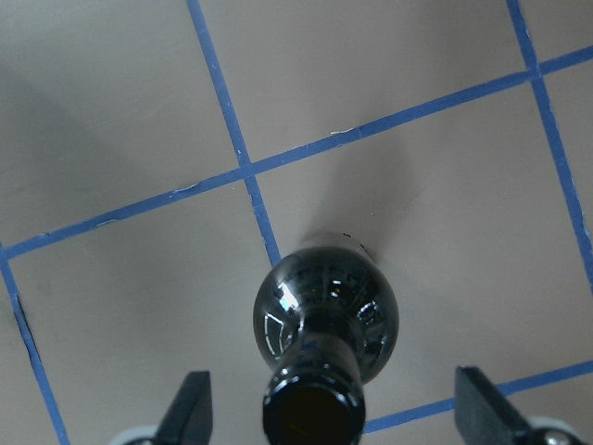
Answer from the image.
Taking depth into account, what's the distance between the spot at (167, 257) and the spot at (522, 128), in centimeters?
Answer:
My estimate is 31.1 centimeters.
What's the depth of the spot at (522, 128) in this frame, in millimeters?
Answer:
I'd say 338 millimeters.
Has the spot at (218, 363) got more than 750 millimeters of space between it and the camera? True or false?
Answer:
false
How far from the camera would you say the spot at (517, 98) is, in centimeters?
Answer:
It's about 33.6 centimeters away.
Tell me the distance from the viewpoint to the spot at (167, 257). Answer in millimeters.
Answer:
Close to 373 millimeters.
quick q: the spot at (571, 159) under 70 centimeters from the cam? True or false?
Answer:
true
